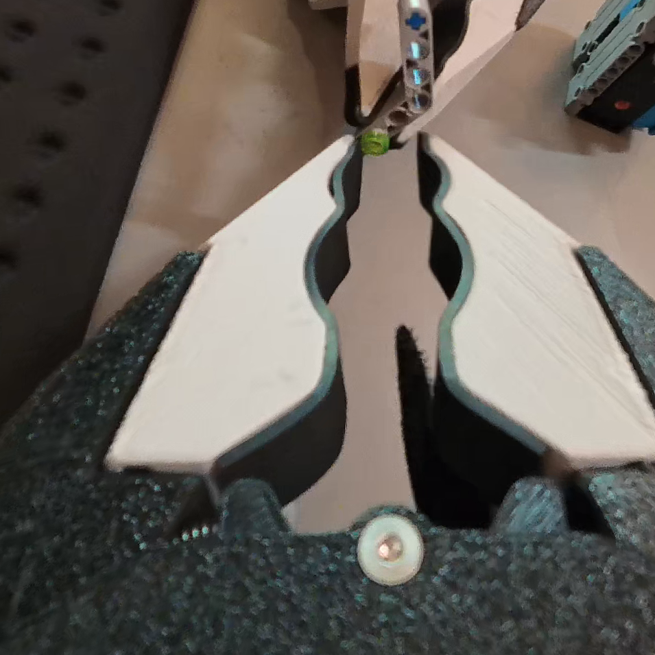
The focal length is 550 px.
Operator: the depth at pixel (33, 57)?
Robot: 197 mm
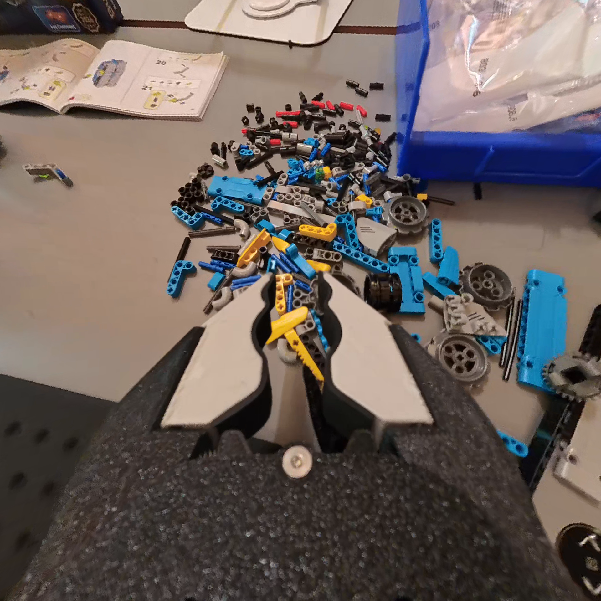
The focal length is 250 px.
Operator: the depth at pixel (443, 47)?
Robot: 206 mm
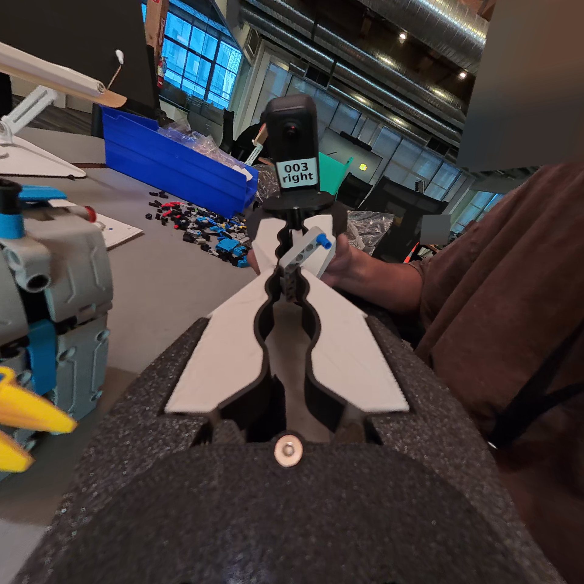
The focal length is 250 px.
Operator: the depth at pixel (412, 54)?
Robot: 4087 mm
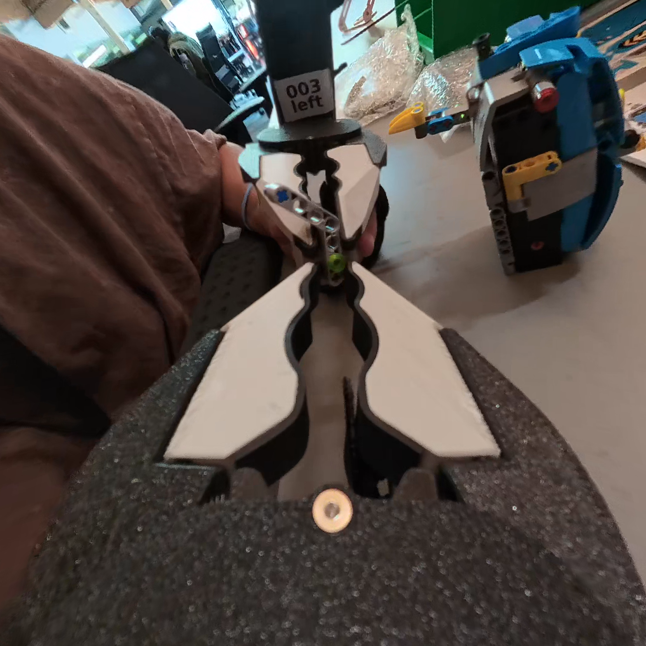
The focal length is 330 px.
Operator: the depth at the beam @ (309, 213)?
Robot: 130 mm
